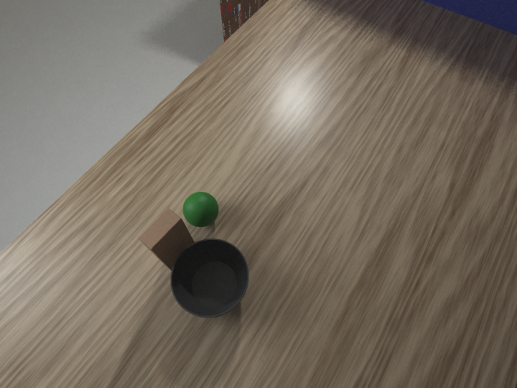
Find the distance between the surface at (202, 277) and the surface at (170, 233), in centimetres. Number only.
13.8
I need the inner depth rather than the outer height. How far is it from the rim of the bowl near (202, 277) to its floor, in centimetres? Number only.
6.1
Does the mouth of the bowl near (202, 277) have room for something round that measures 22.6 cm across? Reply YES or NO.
NO
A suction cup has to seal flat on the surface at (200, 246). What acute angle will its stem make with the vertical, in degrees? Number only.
80
